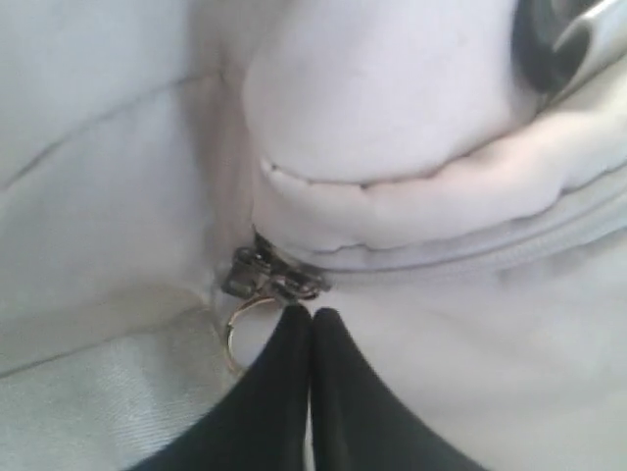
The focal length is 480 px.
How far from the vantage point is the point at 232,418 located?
7.0cm

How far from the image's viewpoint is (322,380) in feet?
0.283

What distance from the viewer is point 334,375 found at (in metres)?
0.085

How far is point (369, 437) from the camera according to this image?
0.220ft

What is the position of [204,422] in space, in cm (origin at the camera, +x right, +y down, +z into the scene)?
(-1.6, 3.0, 7.0)

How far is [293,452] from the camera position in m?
0.063

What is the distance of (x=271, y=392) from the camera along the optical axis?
0.256 ft

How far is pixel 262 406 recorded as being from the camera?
74mm

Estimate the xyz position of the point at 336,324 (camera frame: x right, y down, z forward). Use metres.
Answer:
(0.005, 0.024, 0.106)

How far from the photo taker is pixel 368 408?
75mm

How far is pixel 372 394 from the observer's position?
3.13 inches

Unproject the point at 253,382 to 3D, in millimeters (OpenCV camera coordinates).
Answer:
(-10, 28, 82)
